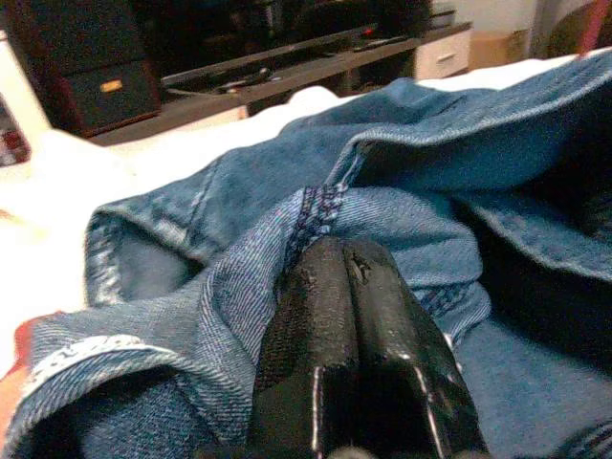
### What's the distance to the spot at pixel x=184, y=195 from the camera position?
118 millimeters.

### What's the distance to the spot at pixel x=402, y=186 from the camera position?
112 millimeters.

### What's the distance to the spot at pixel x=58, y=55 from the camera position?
941 millimeters.

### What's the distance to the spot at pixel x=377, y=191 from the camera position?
104 millimeters.

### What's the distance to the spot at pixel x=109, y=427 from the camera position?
63 millimeters.

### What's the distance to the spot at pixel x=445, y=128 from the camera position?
106 millimeters.

